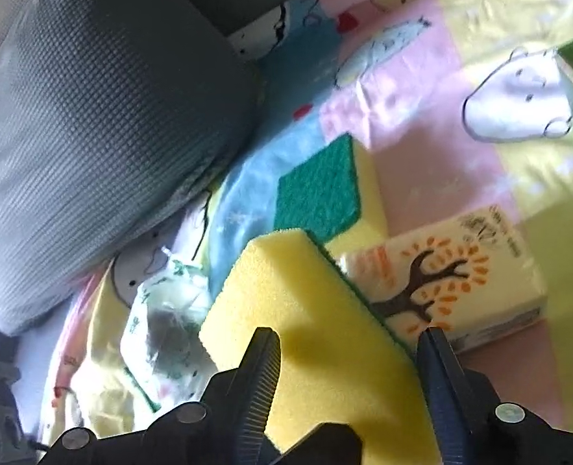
the depth at the surface at [297, 349]?
(A) 9.9 in
(B) 4.5 in
Answer:
B
Tell me the distance from the camera to the surface at [190, 373].
(A) 18.9 in
(B) 33.7 in
(C) 59.9 in
(D) 10.6 in
Answer:
D
Compare the depth of the surface at [106, 416] and the surface at [16, 301]. Which is farther?
(A) the surface at [106, 416]
(B) the surface at [16, 301]
Answer:
B
Of the surface at [159, 211] and the surface at [542, 400], which sits deeper in the scene?
(A) the surface at [542, 400]
(B) the surface at [159, 211]
Answer:
B
